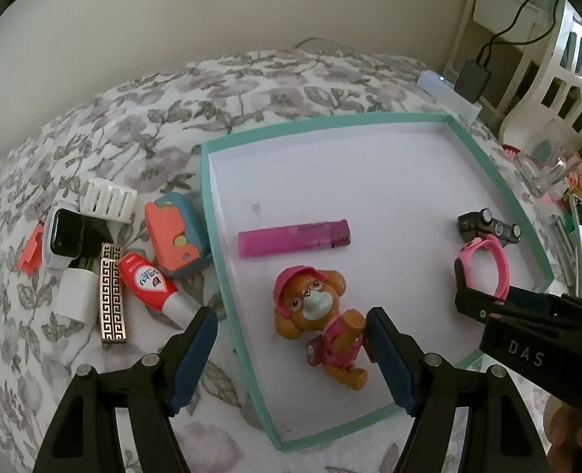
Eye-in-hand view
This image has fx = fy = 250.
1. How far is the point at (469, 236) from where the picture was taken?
roughly 7.0 in
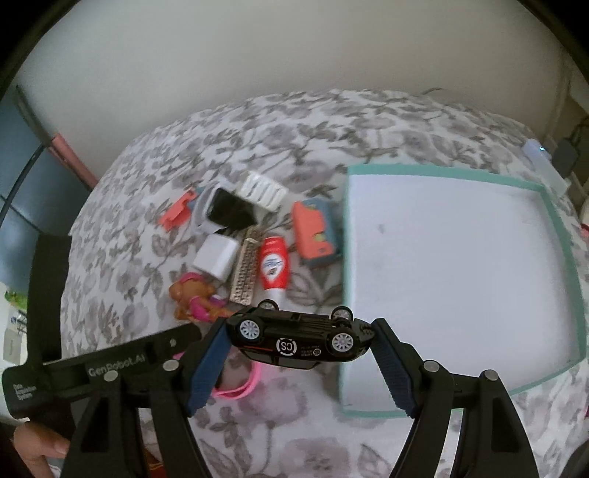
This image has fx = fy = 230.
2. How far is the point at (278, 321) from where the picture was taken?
roughly 4.1 in
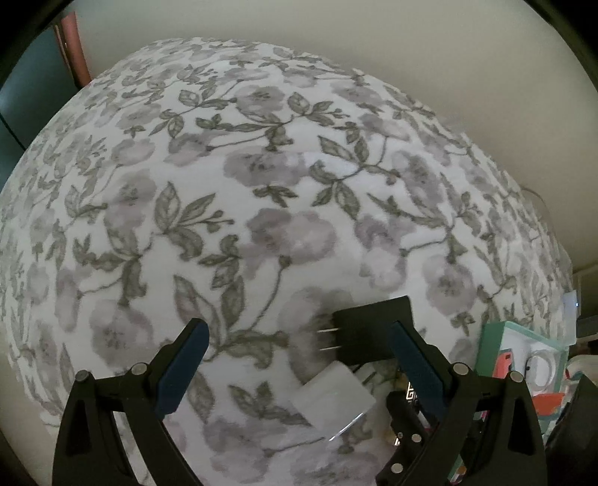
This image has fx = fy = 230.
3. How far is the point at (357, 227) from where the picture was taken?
roughly 7.4 in
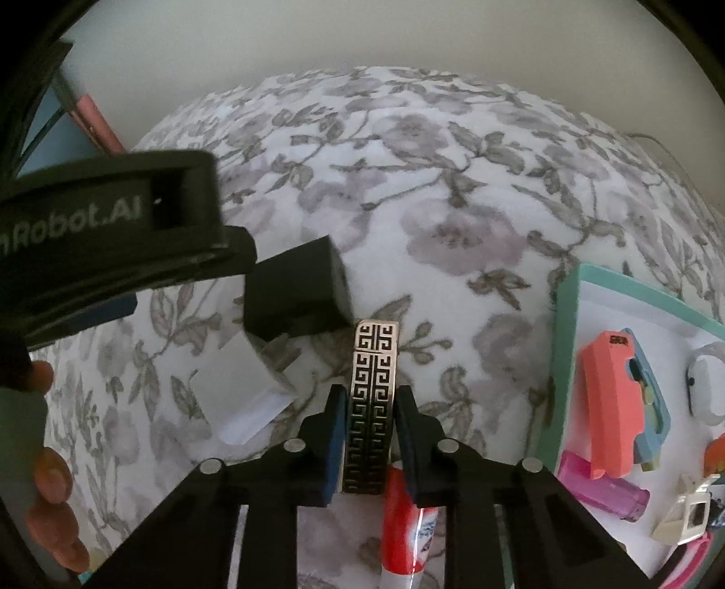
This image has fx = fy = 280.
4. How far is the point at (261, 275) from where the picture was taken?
roughly 5.4 in
